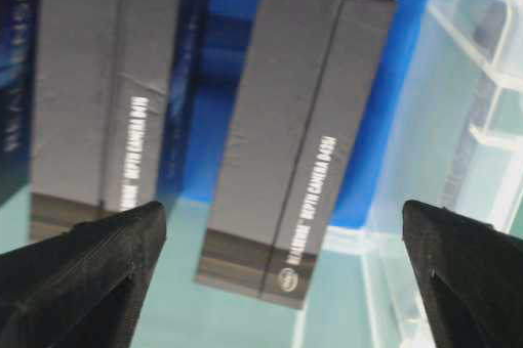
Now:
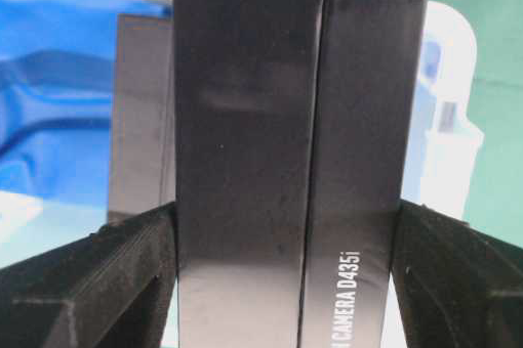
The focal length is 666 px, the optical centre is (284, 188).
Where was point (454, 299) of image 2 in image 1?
on the gripper
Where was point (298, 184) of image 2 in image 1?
out of view
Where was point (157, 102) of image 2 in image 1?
[99, 58]
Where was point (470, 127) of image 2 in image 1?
out of view
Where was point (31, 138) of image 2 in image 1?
out of view
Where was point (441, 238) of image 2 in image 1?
on the gripper
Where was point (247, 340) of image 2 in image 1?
out of view
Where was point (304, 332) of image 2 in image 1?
out of view
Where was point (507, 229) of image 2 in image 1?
out of view
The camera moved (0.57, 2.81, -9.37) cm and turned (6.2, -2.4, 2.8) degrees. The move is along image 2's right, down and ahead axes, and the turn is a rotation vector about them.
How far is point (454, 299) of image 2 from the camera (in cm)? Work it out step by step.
Match in image 1: it moves with the camera, so can't triangulate
Depth ≈ 11.3 cm
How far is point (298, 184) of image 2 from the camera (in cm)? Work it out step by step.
Match in image 1: out of view, so can't triangulate
Depth ≈ 13.8 cm
